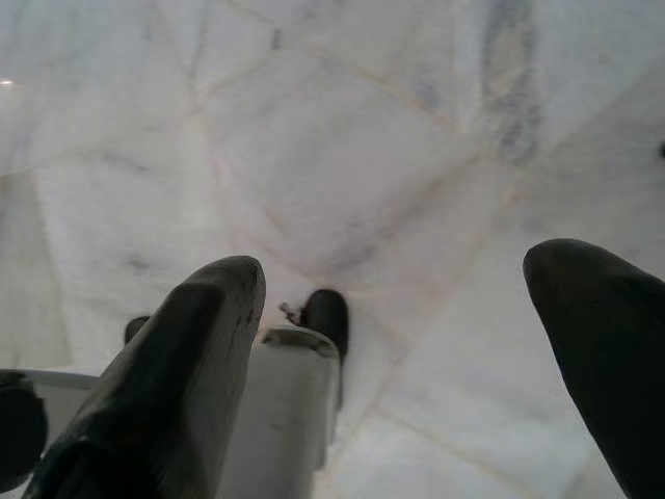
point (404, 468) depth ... 0.64 meters
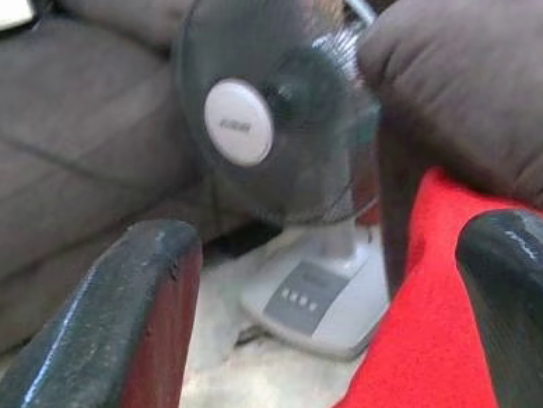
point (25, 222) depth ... 0.75 meters
